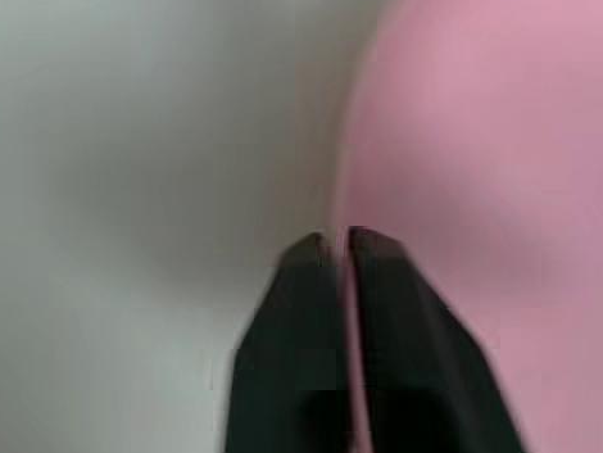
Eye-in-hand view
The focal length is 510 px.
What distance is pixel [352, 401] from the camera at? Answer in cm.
6.7

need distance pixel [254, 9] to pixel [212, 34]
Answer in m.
0.012

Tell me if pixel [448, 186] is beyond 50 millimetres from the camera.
Yes.

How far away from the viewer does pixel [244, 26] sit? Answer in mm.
120

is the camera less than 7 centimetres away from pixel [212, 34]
No.

